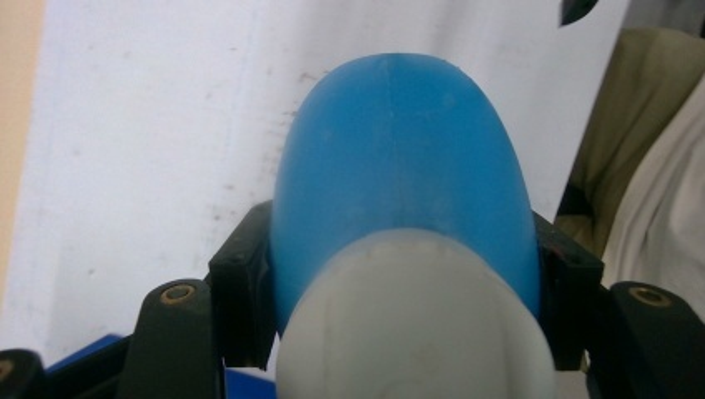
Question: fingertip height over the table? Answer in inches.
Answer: The drop is 8.3 in.

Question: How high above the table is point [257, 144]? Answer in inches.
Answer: It's 0.0 in up.

